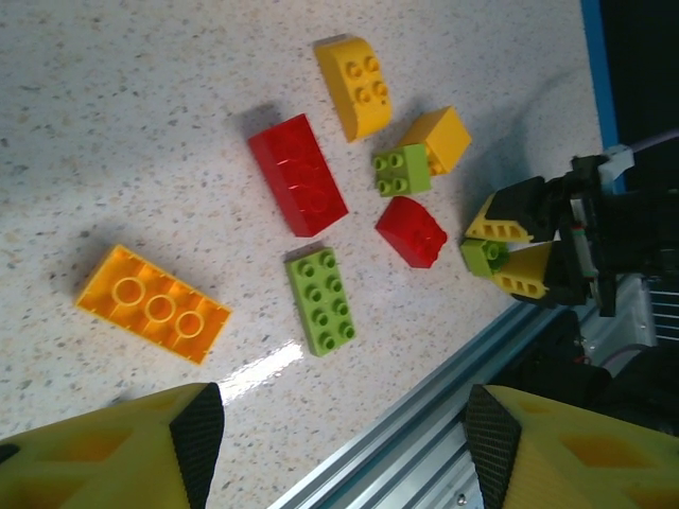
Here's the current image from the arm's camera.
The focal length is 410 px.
What's the fingertip-to-target distance if the target is the green brick @ 314,273? [metres] Leave out the unit.
0.160
What's the fingertip-to-target distance if the target is the yellow block @ 347,60? [metres] Leave out the unit.
0.223
